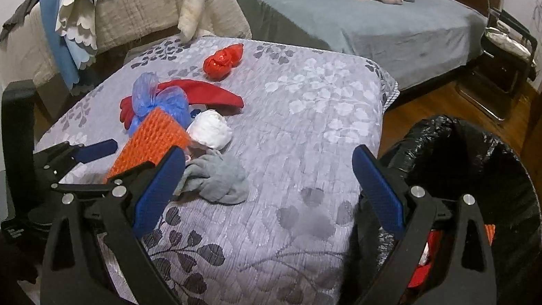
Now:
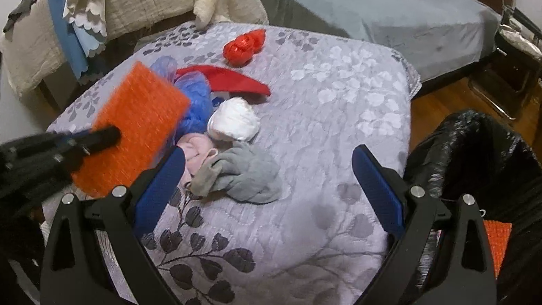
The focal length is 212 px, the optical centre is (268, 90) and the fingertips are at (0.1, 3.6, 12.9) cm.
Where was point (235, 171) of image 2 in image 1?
[205, 175]
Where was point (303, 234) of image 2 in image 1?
[268, 232]
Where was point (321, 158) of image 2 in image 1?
[287, 165]
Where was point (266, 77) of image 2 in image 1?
[242, 89]
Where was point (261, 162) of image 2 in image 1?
[228, 167]
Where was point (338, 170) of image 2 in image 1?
[302, 175]
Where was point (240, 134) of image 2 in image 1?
[212, 143]
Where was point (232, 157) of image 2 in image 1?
[203, 163]
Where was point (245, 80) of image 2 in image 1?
[222, 92]
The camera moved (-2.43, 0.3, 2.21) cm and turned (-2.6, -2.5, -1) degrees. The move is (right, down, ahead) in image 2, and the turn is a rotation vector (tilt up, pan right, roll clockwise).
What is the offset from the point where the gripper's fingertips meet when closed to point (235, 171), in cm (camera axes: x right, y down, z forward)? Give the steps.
In image 1: (205, 175)
Lens distortion: too large to triangulate
Depth ≈ 16.2 cm
Right of the camera ≈ -2.7 cm
Down from the camera ≈ 6.6 cm
Offset = (right, down, depth) - fingertips = (-2.7, 6.6, 16.2) - (0.1, 3.6, 12.9) = (-2.8, 3.0, 3.3) cm
Between the fingers? no
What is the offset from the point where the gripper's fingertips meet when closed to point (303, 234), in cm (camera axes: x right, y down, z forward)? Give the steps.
In image 1: (268, 232)
Lens distortion: too large to triangulate
Depth ≈ 14.4 cm
Right of the camera ≈ 2.9 cm
Down from the camera ≈ 11.9 cm
Offset = (right, down, depth) - fingertips = (2.9, 11.9, 14.4) - (0.1, 3.6, 12.9) = (2.8, 8.3, 1.5) cm
Between the fingers? no
